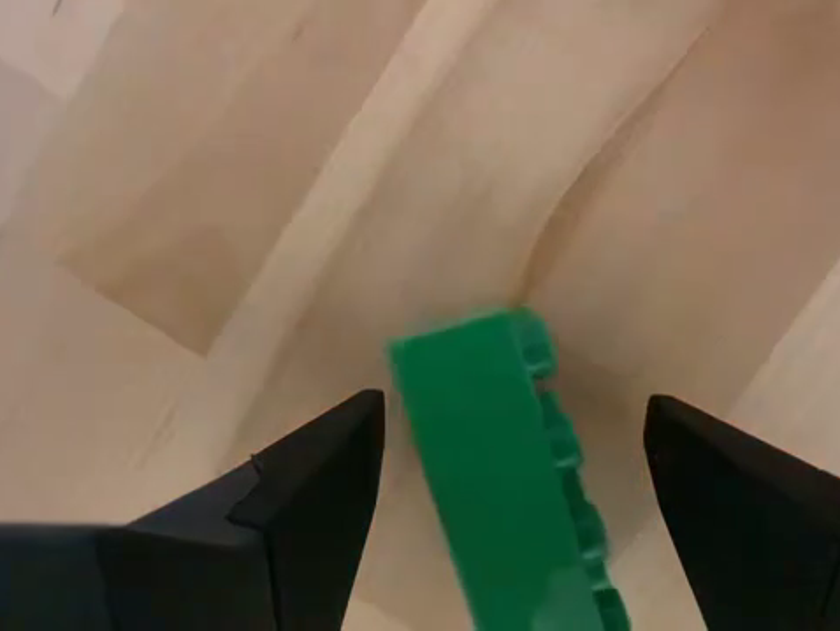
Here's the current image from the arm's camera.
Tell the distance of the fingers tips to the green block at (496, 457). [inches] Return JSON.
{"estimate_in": 0.3}
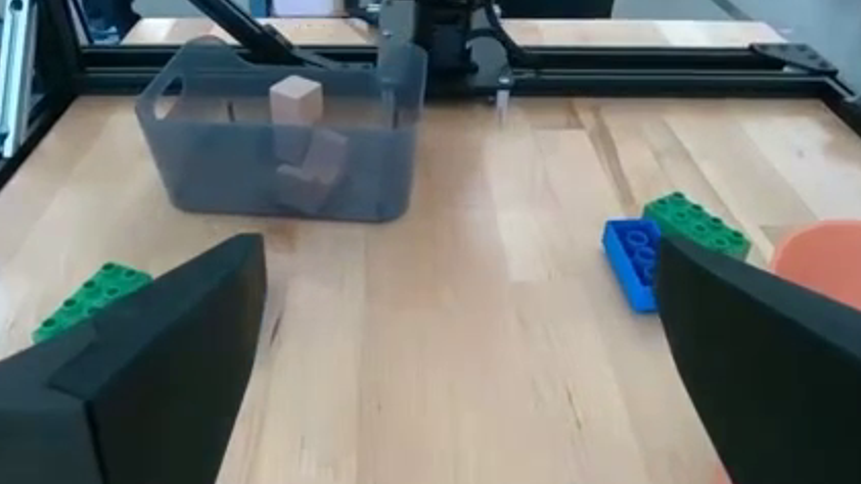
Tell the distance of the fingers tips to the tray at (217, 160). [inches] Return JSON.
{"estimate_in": 14.1}
